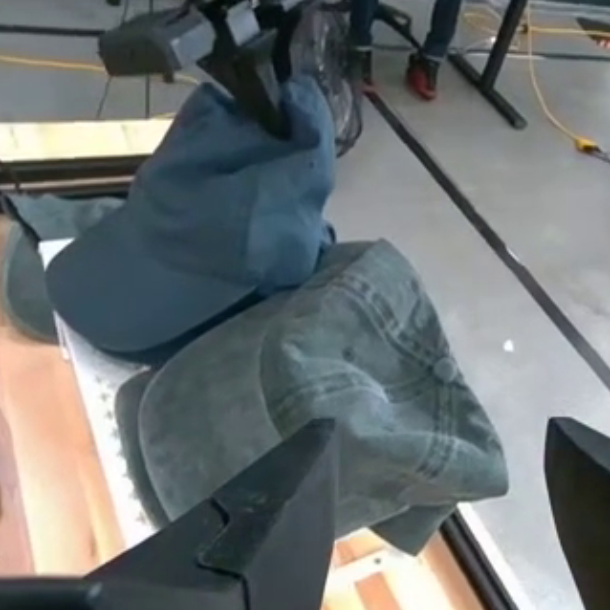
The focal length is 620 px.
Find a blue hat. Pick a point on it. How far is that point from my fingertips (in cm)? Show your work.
Where the fingertips would meet: pixel (452, 440), depth ≈ 10.9 cm
Blue hat: pixel (217, 236), depth ≈ 40.5 cm
Forward = object depth - fingertip depth = 40.5 - 10.9 = 29.6 cm
Right of the fingertips ≈ -12.5 cm
Down from the fingertips ≈ -8.3 cm
Total distance = √(forward² + right² + down²) = √(29.6² + (-12.5)² + (-8.3)²) = 33.2 cm
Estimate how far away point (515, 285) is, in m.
2.301
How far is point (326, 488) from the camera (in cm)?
9.1
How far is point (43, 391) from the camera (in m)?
0.570
